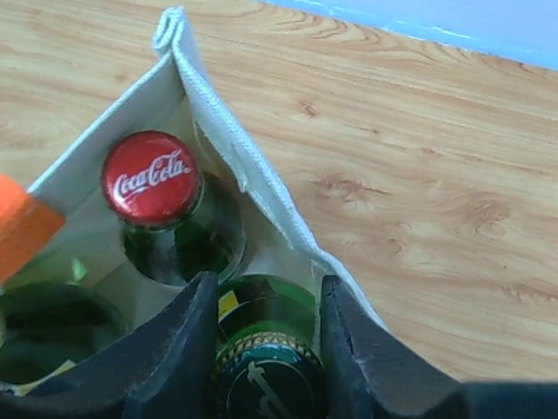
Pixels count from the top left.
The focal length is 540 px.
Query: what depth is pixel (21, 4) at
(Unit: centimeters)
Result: Approx. 43.9 centimeters
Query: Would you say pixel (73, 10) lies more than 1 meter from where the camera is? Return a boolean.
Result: False
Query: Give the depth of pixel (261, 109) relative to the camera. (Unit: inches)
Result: Approx. 16.8 inches
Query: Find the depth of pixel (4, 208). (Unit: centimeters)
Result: Approx. 13.5 centimeters
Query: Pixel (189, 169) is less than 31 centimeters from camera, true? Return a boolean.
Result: True
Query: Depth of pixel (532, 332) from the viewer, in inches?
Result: Approx. 15.4 inches
